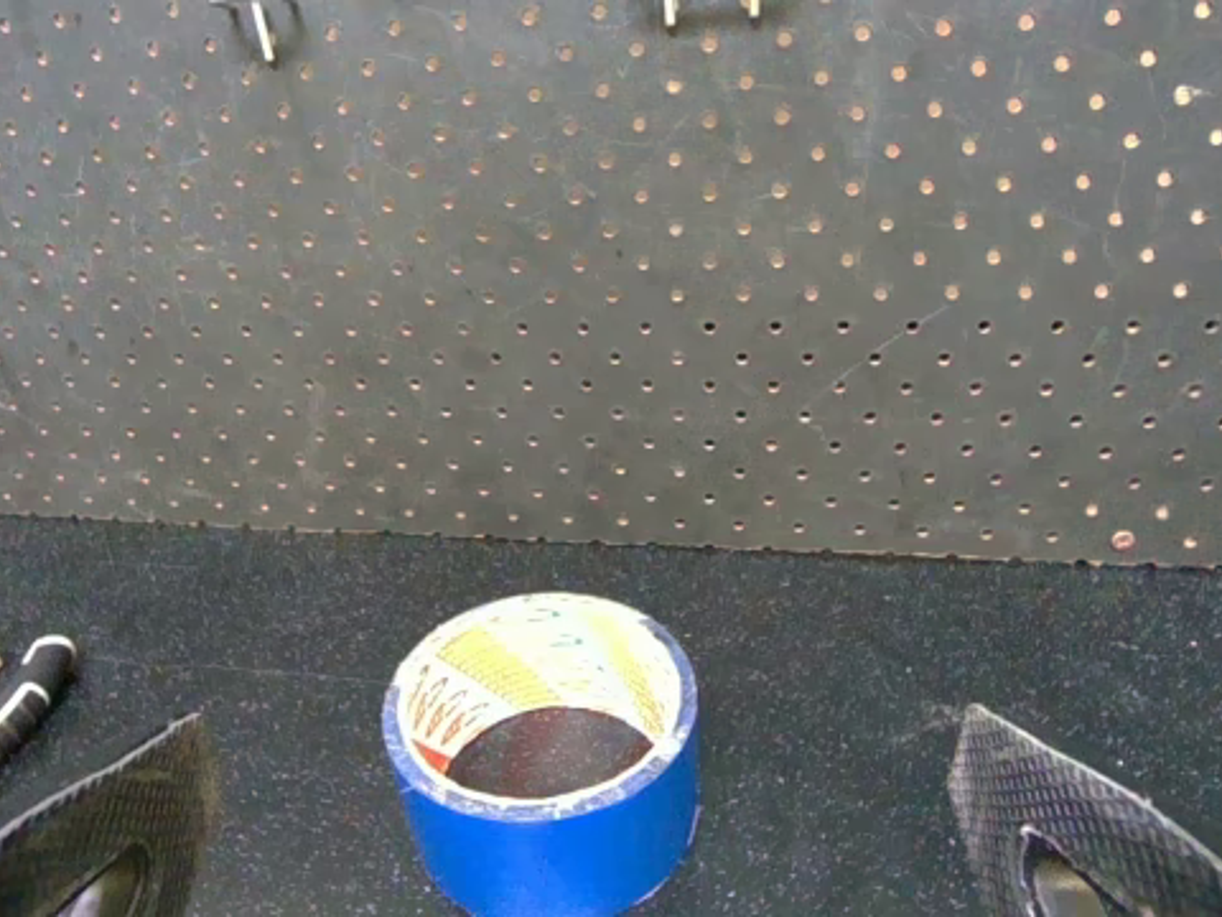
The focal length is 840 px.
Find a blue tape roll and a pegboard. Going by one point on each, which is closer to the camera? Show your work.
Blue tape roll: pixel (568, 854), depth ≈ 21.2 cm
Pegboard: pixel (884, 276), depth ≈ 31.1 cm
Comparison: 21.2 < 31.1
Answer: blue tape roll
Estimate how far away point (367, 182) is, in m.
0.33
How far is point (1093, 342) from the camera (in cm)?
30.6
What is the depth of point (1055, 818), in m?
0.08
